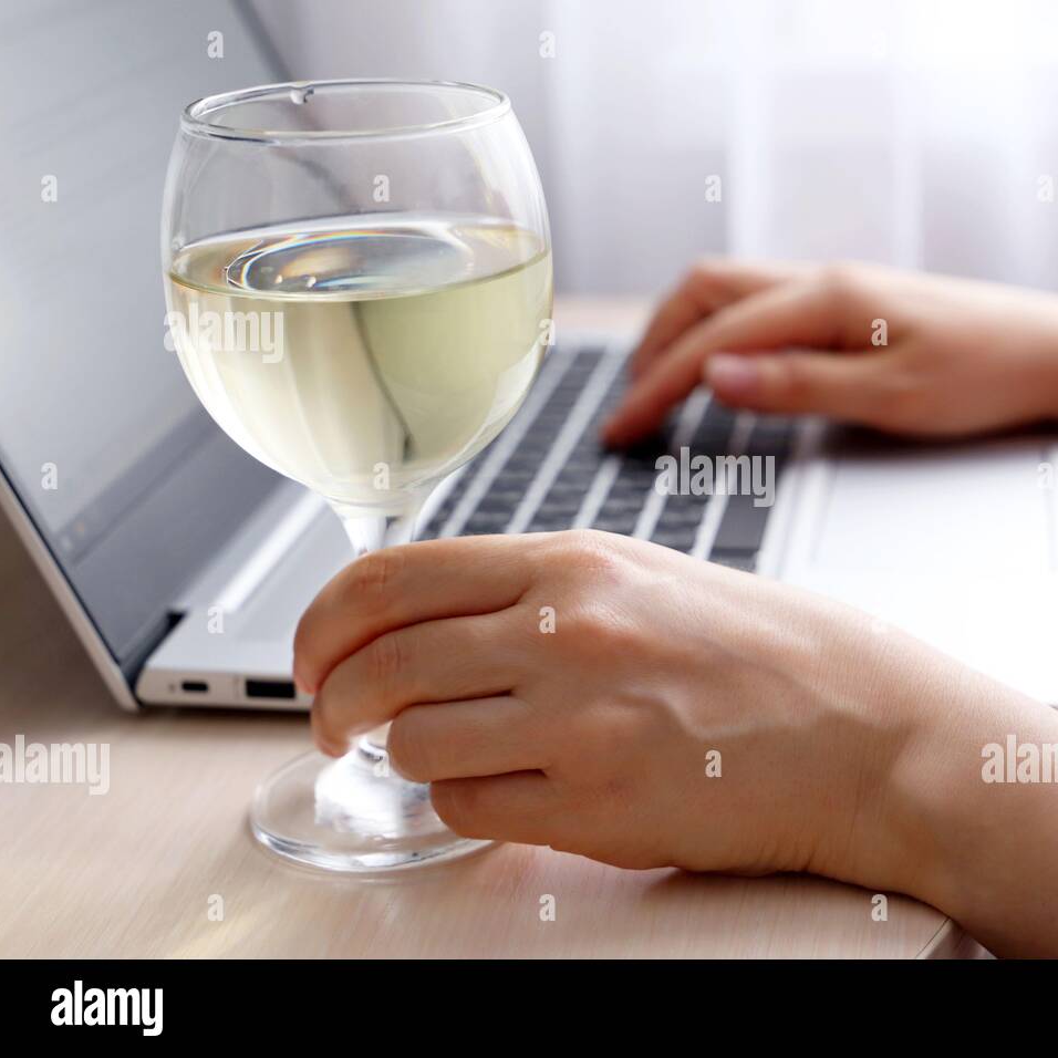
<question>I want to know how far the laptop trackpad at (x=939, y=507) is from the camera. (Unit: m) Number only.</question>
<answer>0.674</answer>
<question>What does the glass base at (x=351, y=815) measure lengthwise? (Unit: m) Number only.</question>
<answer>0.057</answer>
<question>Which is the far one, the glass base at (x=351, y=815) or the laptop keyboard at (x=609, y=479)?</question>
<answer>laptop keyboard</answer>
